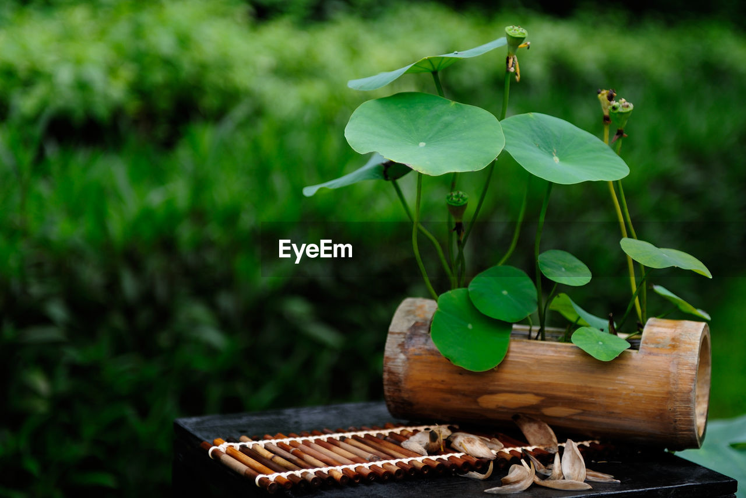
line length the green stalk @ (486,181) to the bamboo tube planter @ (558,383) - 21 centimeters
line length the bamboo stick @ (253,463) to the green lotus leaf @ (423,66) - 42 centimeters
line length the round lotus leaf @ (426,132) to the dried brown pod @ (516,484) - 34 centimeters
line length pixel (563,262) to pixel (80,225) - 71 centimeters
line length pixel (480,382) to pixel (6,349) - 67 centimeters
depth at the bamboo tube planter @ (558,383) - 101 centimeters
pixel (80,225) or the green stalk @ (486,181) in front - the green stalk @ (486,181)
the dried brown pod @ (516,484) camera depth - 93 centimeters
